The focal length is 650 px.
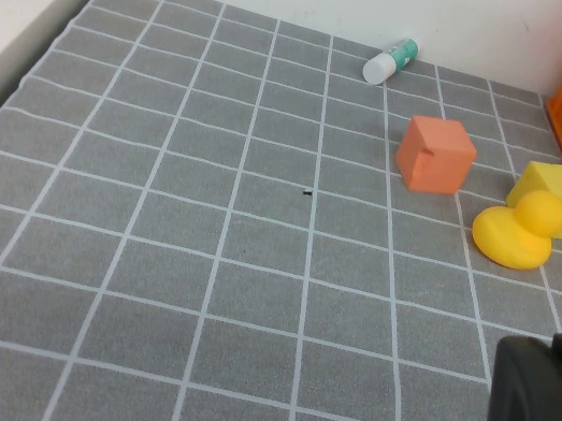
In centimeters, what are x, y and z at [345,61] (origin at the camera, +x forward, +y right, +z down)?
(57.8, 5.7, -13.2)

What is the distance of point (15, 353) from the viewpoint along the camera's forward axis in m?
0.28

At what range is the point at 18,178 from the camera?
0.37 meters

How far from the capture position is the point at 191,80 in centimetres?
49.4

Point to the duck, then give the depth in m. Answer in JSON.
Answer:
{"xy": [515, 232], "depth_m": 0.398}

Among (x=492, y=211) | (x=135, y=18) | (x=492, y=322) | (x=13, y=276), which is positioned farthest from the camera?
(x=135, y=18)

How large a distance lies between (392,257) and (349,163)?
0.09 meters

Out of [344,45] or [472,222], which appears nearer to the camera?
[472,222]

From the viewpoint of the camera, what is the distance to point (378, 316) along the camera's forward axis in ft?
1.15

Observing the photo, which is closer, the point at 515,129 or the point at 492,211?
the point at 492,211

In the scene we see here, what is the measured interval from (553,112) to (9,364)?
0.49 m

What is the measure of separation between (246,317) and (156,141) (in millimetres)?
153

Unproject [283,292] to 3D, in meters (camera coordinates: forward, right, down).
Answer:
(0.348, 0.001, 0.044)

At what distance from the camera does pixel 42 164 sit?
1.257 ft

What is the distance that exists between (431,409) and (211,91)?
0.932ft

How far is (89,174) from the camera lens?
0.39 metres

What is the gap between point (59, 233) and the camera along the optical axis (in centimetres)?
34.5

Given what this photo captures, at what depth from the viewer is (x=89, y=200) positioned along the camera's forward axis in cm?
36.9
